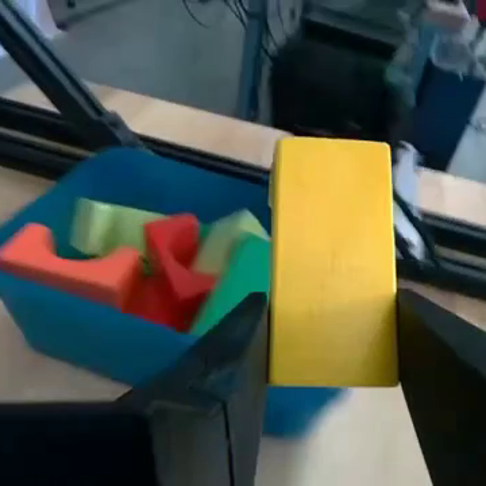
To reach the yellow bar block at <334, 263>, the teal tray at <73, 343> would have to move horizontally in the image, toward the right.
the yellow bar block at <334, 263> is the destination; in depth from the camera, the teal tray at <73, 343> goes closer
